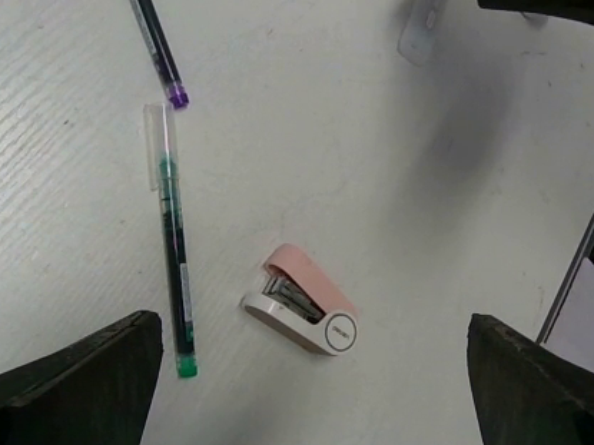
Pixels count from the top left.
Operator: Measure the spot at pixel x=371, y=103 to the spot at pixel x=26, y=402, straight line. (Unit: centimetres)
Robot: Straight line: 31.5 centimetres.
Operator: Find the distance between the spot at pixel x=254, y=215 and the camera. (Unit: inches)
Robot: It's about 12.6 inches away.
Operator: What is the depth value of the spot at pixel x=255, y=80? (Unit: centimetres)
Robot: 33.2 centimetres or so.
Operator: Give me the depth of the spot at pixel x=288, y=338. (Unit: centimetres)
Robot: Close to 32.2 centimetres.
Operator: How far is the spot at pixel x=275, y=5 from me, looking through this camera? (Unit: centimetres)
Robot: That's 34.3 centimetres.
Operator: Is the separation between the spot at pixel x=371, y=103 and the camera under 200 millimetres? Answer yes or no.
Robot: no
